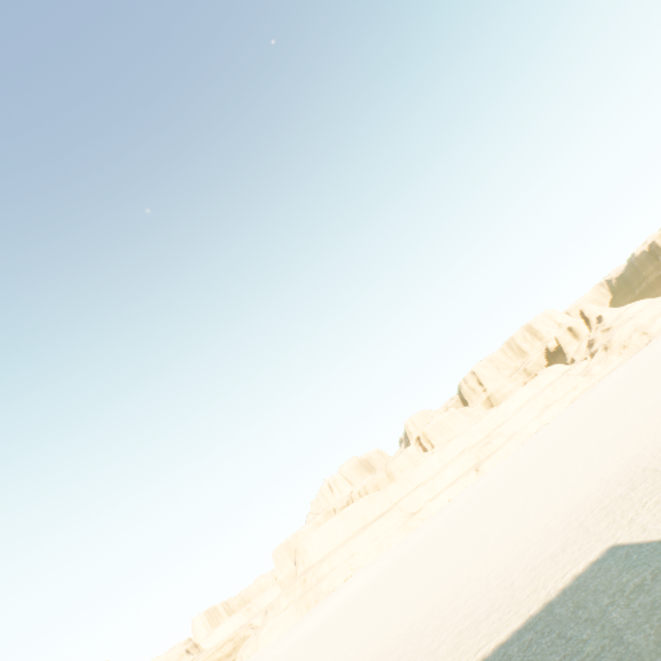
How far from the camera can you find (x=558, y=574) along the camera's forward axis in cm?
1527

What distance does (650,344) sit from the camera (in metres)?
75.7

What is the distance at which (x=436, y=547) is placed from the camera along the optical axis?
41178mm

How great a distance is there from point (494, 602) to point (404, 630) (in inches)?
300

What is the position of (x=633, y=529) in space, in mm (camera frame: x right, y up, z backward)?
(9258, -6078, -14400)

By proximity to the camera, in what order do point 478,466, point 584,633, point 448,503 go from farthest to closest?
point 478,466 > point 448,503 > point 584,633

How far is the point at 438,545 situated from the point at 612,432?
19186mm

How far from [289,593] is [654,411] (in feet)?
215

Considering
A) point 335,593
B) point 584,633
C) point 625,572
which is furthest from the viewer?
point 335,593

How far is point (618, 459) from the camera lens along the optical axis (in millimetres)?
23606

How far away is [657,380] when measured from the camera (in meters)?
38.8

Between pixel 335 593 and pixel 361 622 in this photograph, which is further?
pixel 335 593

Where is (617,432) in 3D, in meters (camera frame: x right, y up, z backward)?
(18.75, -6.64, -30.36)

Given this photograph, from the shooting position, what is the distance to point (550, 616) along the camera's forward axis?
12934mm

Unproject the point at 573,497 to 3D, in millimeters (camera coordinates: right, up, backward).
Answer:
(12091, -8313, -23178)

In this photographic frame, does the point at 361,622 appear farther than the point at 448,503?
No

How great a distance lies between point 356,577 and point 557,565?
51.9 metres

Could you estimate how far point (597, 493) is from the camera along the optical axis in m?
20.8

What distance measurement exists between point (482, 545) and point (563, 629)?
1765 centimetres

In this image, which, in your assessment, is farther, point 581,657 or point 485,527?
point 485,527

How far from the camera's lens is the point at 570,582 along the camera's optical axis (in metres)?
14.0

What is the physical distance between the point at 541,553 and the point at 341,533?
219ft

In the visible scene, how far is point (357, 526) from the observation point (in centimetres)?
8043
